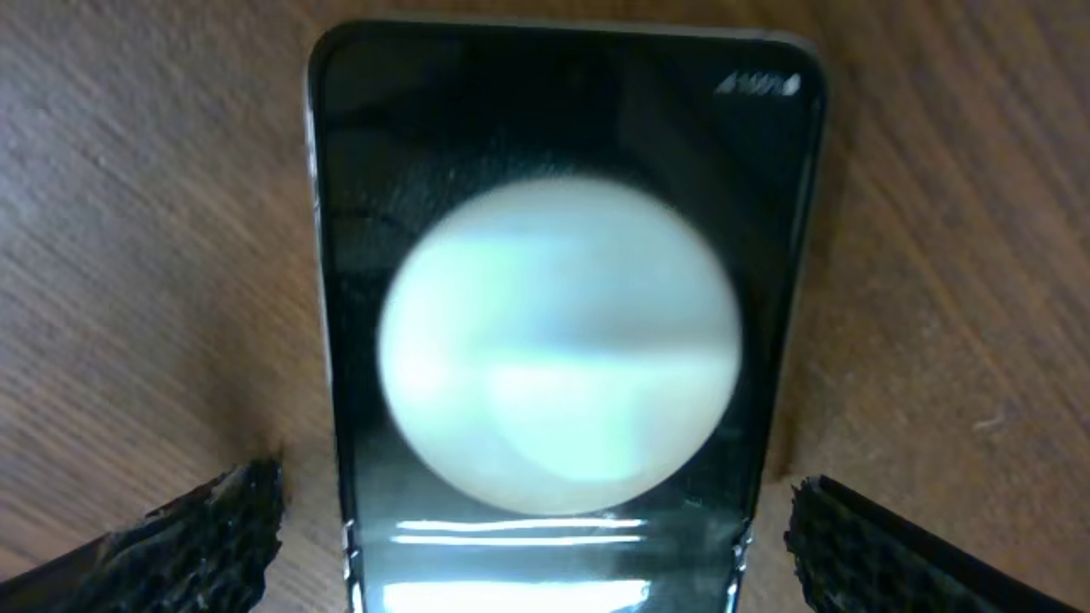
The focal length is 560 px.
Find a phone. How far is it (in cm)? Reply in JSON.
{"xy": [460, 109], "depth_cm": 7.7}
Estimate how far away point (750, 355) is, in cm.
9.0
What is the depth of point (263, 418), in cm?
9.5
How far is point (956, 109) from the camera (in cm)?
8.9
